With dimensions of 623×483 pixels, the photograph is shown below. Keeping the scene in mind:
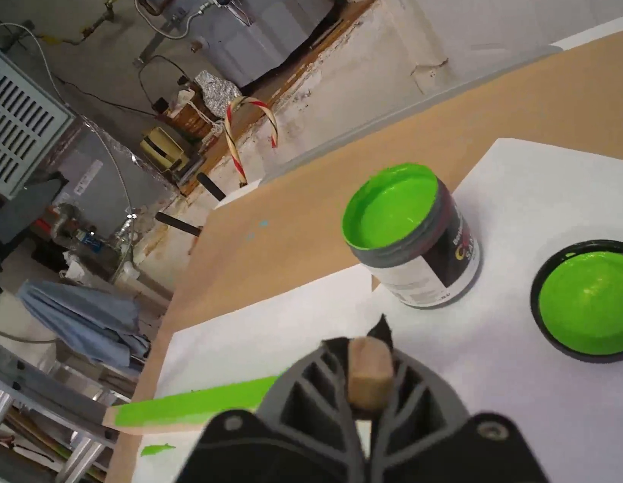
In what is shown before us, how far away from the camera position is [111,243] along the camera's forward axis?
1545 millimetres

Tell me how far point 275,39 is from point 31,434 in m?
1.837

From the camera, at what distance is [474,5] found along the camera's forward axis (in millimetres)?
1179

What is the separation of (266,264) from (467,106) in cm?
27.2

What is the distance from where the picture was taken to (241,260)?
0.461 metres

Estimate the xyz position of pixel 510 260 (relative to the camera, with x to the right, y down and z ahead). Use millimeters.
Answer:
(132, 12, 229)

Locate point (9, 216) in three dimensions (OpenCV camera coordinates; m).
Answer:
(-0.248, -0.020, 0.287)

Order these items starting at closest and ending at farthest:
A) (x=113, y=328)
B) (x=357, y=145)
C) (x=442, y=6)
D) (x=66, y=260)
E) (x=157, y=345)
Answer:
1. (x=357, y=145)
2. (x=157, y=345)
3. (x=113, y=328)
4. (x=442, y=6)
5. (x=66, y=260)

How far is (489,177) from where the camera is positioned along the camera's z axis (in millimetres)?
282

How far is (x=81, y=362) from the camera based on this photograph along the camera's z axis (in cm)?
133.1

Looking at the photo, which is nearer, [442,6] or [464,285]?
[464,285]

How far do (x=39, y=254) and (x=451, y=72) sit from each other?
6.580 ft

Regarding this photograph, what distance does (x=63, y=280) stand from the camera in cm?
140.7

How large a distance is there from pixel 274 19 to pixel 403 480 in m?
1.619

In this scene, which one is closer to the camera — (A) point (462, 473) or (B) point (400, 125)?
(A) point (462, 473)

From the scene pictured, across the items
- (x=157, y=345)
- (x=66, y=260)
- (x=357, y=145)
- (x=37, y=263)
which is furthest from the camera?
(x=37, y=263)

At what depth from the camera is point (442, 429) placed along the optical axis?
0.074 meters

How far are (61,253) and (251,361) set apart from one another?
5.281 feet

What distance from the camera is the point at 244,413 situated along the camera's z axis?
8.2 cm

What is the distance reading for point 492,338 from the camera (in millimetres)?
207

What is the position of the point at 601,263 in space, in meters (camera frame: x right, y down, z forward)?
(0.164, 0.012, 0.182)

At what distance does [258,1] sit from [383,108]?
27.07 inches

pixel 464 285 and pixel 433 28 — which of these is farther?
pixel 433 28
